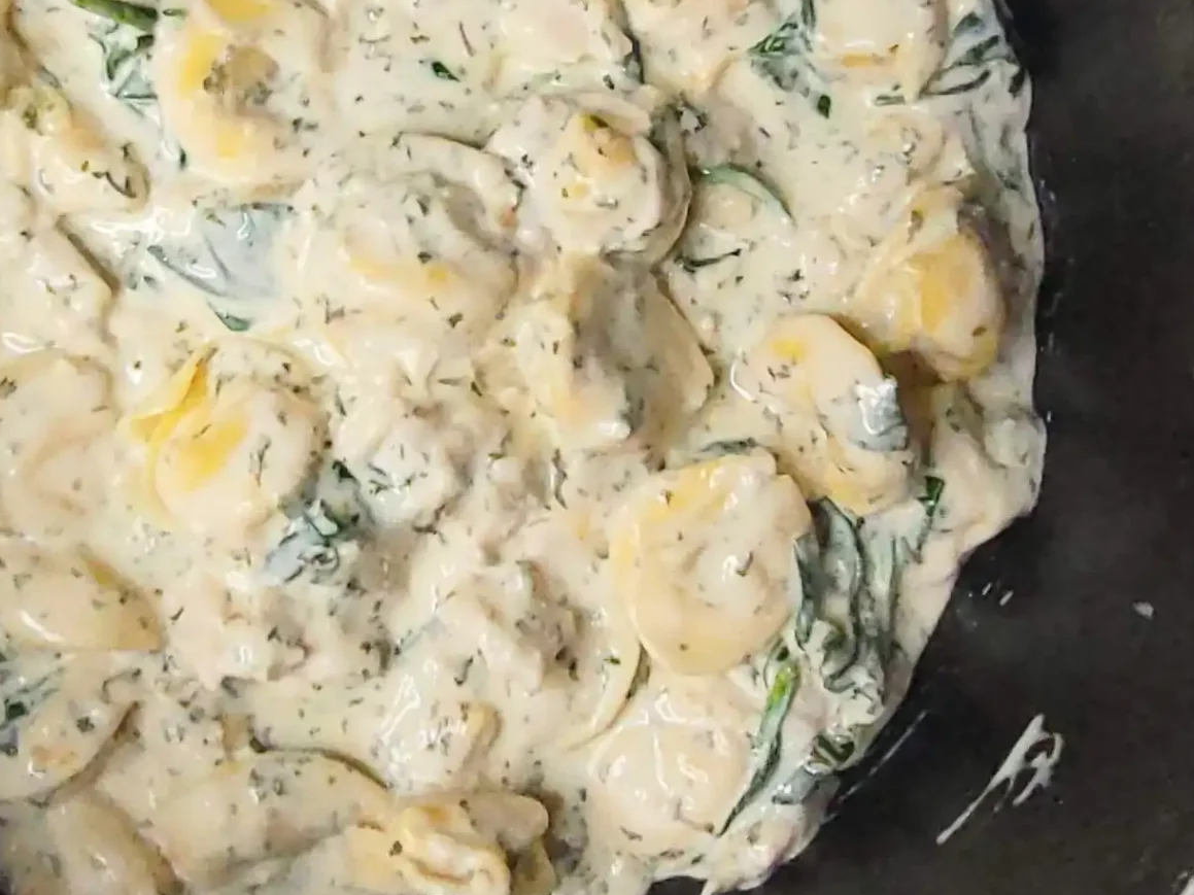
[INFO] the spinach leaf in sauce @ (227, 259) width (real) (cm): 1.7
[INFO] the spinach leaf in sauce @ (227, 259) depth value (cm): 53.0
